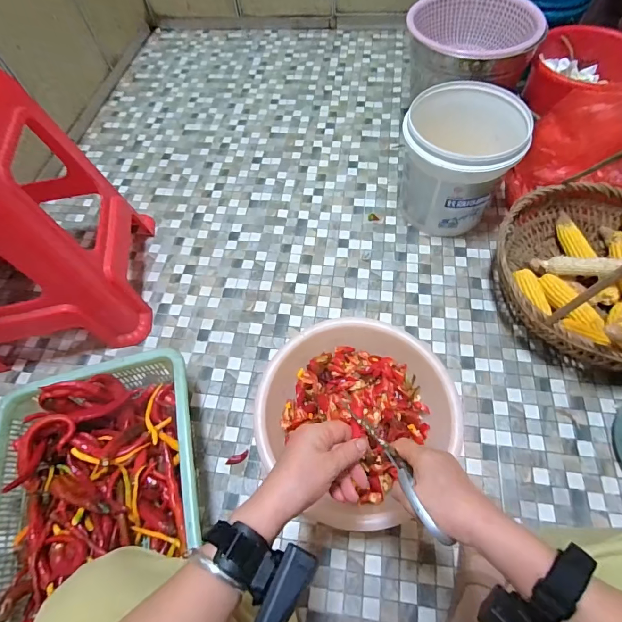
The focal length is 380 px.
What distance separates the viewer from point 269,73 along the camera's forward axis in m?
1.324

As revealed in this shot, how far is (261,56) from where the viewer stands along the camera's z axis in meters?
1.384

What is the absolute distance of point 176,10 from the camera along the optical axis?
1469 millimetres

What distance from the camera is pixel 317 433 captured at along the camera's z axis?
1.295 feet

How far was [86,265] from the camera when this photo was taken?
2.429 feet

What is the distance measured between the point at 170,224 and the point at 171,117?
0.462 meters

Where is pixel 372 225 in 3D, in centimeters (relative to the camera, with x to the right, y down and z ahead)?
(16.4, -22.9, 99.3)

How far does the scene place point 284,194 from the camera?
3.484ft

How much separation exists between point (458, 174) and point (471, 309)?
30.0 centimetres

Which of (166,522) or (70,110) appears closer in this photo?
(166,522)

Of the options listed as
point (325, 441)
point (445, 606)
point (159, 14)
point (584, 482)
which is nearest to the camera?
point (325, 441)

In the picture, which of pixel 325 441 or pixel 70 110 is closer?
pixel 325 441

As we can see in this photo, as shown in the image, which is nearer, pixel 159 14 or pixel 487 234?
pixel 487 234

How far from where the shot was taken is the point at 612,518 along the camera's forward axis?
0.657 metres

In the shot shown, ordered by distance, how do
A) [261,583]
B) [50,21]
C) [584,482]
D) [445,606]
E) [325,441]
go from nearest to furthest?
1. [261,583]
2. [325,441]
3. [445,606]
4. [584,482]
5. [50,21]

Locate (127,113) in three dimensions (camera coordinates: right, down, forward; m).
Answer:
(-0.622, -0.669, 1.270)

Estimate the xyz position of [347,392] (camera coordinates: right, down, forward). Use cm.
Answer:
(6.8, 15.2, 71.4)

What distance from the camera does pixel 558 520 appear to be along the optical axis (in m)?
0.660

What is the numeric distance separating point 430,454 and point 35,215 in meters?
0.723

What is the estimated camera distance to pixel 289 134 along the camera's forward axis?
3.837 feet

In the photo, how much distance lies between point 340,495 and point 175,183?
1.006m

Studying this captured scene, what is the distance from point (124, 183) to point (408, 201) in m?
0.828

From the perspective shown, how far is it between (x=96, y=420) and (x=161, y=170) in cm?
76.0
